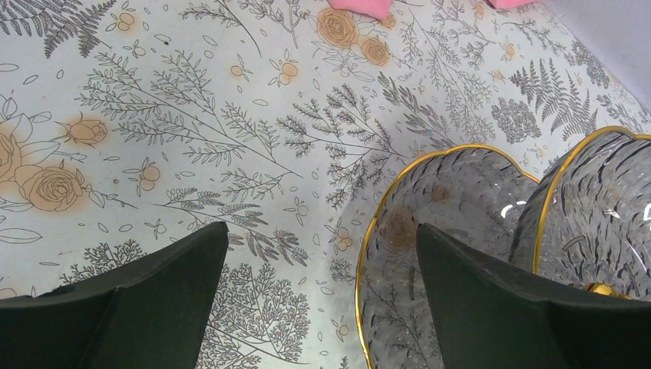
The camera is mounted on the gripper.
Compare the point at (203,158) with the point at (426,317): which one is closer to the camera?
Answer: The point at (203,158).
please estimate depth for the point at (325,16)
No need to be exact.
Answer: Approximately 11 inches.
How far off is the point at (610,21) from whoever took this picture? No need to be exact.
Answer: Approximately 17 inches.
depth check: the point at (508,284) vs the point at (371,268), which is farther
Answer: The point at (371,268).
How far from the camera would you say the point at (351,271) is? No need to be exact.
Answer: Approximately 10 inches.
